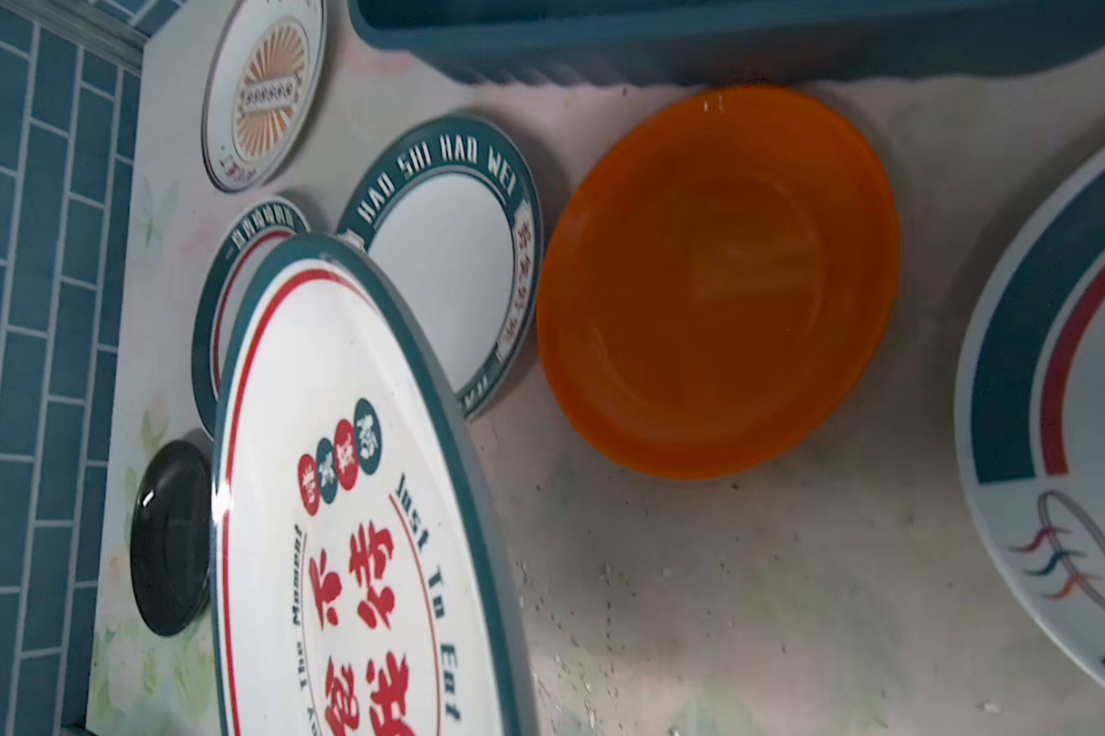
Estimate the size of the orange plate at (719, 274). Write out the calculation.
Real size ≈ 14.5 cm
Opposite edges: (594, 169), (845, 395)
Size in pixels = √((845 - 594)² + (395 - 169)²) = 338 px
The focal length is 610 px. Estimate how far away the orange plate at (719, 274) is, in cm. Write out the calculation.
Depth = focal length · real size / size in pixels = 610 · 14.5 / 338 = 26.2 cm
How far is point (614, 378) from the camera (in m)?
0.28
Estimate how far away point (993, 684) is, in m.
0.20
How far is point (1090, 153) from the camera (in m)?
0.20
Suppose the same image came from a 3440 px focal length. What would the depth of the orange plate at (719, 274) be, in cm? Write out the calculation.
Depth = focal length · real size / size in pixels = 3440 · 14.5 / 338 = 147.6 cm
